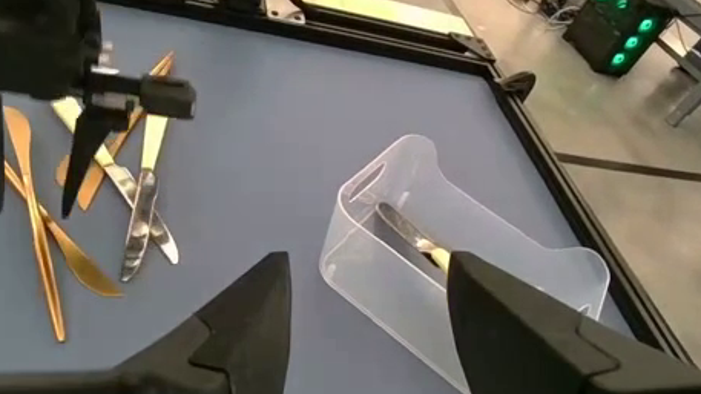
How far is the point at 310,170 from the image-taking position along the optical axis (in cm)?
48.6

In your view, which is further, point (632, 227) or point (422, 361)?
point (632, 227)

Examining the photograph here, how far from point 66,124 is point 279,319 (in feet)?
1.37

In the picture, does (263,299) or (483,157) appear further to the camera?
(483,157)

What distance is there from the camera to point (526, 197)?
571 mm

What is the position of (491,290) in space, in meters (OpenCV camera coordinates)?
(0.024, 0.016, 0.085)

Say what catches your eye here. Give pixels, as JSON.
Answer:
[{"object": "clear plastic tub", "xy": [373, 269]}]

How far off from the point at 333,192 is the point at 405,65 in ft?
0.99

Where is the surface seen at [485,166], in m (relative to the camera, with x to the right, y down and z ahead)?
(0.156, -0.036, 0.589)

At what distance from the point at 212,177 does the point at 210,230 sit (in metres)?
0.06

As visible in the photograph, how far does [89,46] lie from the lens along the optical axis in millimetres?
264

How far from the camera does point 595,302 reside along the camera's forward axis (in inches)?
14.80

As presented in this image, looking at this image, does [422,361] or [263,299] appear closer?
[263,299]

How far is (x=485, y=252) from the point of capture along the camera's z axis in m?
0.45

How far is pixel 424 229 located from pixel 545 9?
3873 millimetres

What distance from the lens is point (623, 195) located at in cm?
233.9

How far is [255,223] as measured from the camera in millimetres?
419

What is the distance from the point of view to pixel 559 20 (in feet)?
12.11
